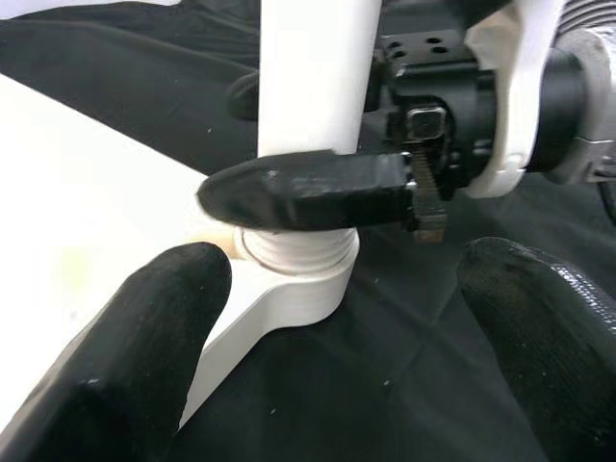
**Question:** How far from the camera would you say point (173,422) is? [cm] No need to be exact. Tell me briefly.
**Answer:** In camera coordinates, point (173,422) has a depth of 7 cm.

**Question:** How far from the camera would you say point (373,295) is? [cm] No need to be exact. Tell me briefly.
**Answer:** In camera coordinates, point (373,295) has a depth of 22 cm.

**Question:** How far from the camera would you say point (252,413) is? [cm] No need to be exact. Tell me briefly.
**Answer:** In camera coordinates, point (252,413) has a depth of 17 cm.

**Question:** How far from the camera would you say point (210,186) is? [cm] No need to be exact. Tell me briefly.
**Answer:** In camera coordinates, point (210,186) has a depth of 13 cm.

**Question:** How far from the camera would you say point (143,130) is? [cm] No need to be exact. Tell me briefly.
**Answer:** In camera coordinates, point (143,130) has a depth of 32 cm.

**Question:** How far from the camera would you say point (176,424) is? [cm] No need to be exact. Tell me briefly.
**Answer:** In camera coordinates, point (176,424) has a depth of 7 cm.

